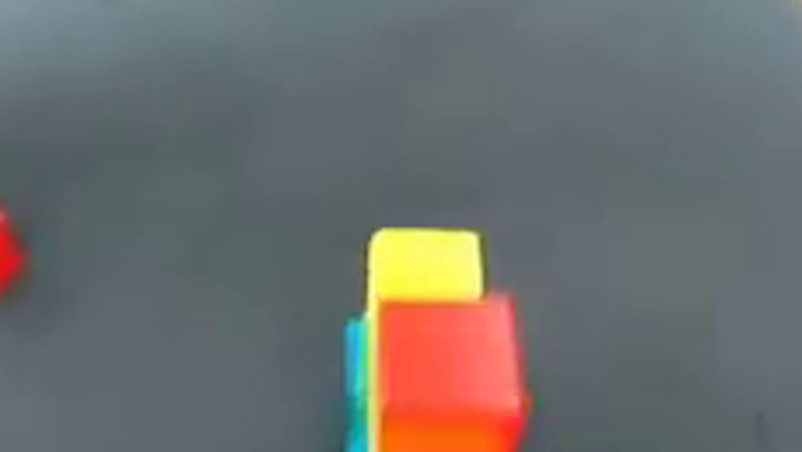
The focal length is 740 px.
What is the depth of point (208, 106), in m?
0.371
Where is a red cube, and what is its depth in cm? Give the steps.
Location: (453, 390)
Edge pixels: (379, 381), (523, 381)
Span in the image = 523 - 379 = 144 px
True span ≈ 2.9 cm
Distance from the camera = focal length · true span / span in the image = 740 · 2.9 / 144 = 14.9 cm
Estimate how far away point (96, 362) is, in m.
0.264
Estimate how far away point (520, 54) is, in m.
0.429
